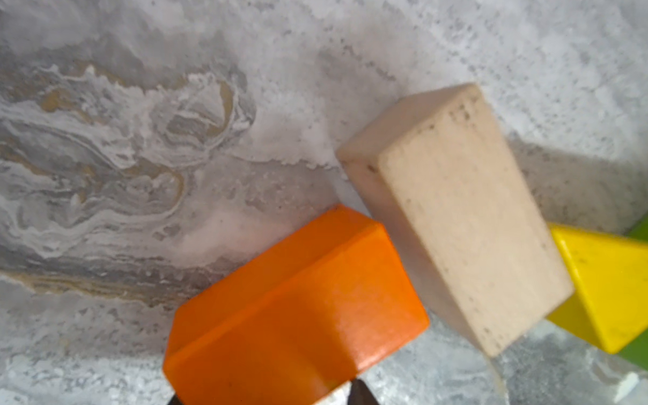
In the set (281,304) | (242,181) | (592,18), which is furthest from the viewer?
(592,18)

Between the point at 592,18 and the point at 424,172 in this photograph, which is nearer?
the point at 424,172

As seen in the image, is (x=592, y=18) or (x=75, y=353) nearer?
(x=75, y=353)

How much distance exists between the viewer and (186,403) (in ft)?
0.241

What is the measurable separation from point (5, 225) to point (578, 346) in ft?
0.622

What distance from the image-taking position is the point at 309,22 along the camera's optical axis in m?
0.099

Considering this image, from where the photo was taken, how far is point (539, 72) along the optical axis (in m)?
0.123

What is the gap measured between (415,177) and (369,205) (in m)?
0.025

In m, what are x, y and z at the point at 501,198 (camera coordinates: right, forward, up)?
(0.040, 0.091, 0.001)

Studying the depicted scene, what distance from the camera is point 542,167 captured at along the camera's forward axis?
0.129 meters

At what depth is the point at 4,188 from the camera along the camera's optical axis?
3.24 inches

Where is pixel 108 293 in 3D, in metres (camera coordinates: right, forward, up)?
(-0.061, 0.095, -0.024)

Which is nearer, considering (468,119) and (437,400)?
(468,119)

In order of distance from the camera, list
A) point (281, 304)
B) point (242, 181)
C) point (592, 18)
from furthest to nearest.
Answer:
point (592, 18), point (242, 181), point (281, 304)

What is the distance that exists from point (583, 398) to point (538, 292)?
0.270ft

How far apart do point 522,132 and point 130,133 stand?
119 mm

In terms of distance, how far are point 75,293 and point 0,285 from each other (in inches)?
0.75

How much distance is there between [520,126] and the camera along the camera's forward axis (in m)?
0.124

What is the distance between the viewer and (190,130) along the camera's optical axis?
0.094m

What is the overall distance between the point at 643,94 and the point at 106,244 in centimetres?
17.6

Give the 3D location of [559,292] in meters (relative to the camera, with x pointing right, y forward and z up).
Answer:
(0.058, 0.101, -0.021)

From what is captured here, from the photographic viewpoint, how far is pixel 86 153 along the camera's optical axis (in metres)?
0.087

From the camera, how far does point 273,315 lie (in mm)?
76
